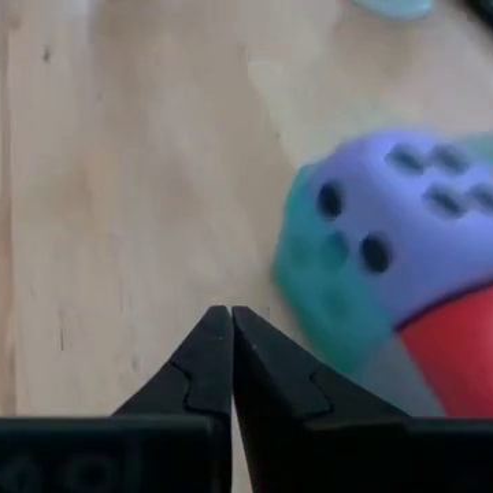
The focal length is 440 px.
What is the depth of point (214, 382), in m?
0.066
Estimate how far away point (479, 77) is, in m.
0.413
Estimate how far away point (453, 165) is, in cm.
19.2
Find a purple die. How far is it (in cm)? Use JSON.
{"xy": [438, 226], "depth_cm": 16.2}
